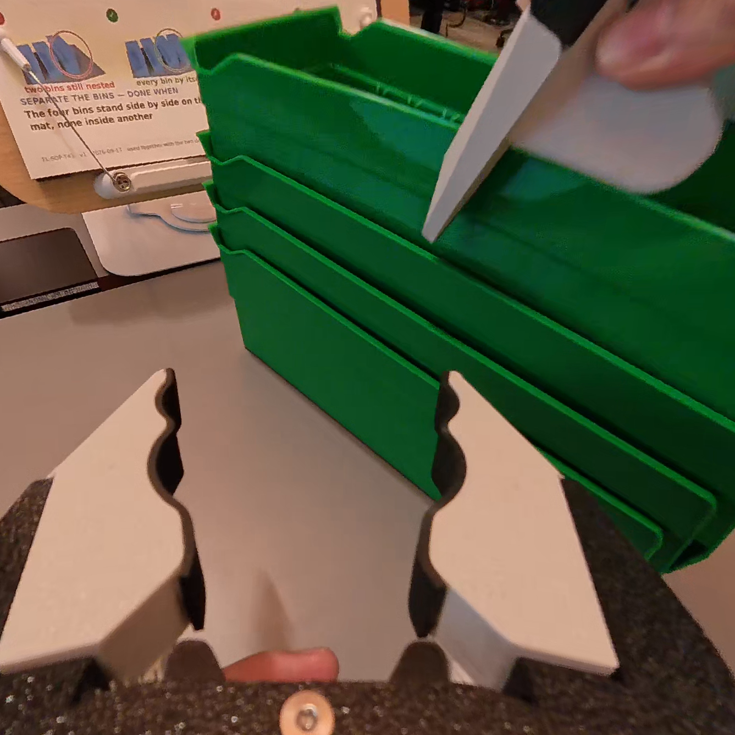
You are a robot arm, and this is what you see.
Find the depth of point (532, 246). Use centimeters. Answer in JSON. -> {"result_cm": 16.0}
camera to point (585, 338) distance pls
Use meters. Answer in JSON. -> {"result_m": 0.162}
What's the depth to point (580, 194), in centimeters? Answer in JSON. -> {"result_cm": 14.4}
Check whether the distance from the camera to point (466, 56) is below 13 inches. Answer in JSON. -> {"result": true}
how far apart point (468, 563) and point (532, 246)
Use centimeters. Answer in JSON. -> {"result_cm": 11.9}
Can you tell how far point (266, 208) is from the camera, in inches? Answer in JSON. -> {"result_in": 9.4}
